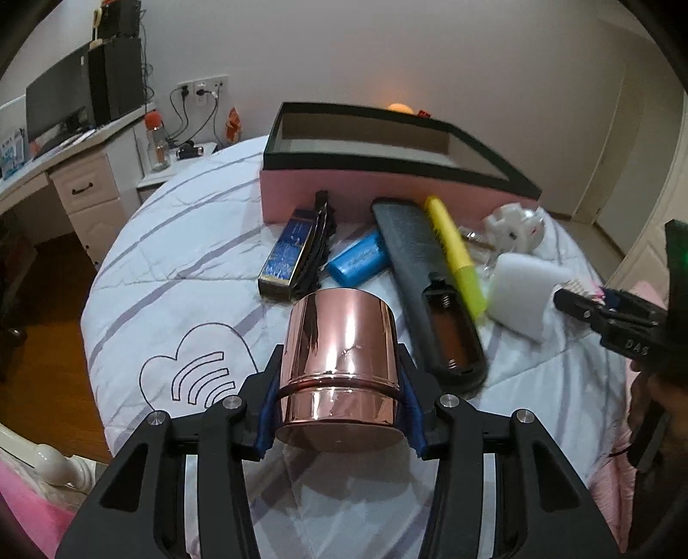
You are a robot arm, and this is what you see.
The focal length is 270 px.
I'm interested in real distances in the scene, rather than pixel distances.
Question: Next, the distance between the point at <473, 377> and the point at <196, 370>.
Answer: 14.0 centimeters

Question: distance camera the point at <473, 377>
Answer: 11.8 centimeters

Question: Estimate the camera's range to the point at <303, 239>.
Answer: 17.1 centimeters

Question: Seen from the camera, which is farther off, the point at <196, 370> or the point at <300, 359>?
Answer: the point at <196, 370>

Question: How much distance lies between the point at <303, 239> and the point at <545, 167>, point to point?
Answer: 247.9 centimeters

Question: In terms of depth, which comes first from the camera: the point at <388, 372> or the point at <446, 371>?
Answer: the point at <388, 372>

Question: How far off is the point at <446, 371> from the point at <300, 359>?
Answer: 7.5 centimeters

